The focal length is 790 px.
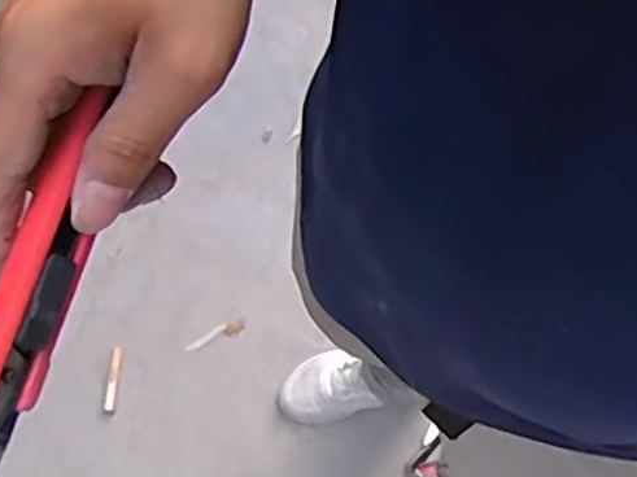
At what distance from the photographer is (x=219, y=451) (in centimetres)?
133.7

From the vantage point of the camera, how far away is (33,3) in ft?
0.764

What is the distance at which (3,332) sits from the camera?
25.1cm

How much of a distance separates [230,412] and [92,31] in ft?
3.901

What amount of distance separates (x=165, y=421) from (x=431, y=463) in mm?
444

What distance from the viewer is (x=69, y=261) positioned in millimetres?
265

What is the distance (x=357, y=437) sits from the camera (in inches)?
52.05

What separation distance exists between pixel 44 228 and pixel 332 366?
109.9cm

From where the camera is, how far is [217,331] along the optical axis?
1.383 m

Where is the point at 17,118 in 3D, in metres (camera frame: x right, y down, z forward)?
(-0.094, -0.037, 0.237)

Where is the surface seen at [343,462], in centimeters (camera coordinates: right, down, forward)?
(3.7, 36.6, 132.2)

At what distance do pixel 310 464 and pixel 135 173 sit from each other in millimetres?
1142

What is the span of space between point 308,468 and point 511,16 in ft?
3.892

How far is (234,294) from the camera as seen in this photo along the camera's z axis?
4.579 ft

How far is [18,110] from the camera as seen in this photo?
0.776 ft

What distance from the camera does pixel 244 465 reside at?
133.2cm

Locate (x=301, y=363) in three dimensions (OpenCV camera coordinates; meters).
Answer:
(-0.033, 0.216, 1.385)
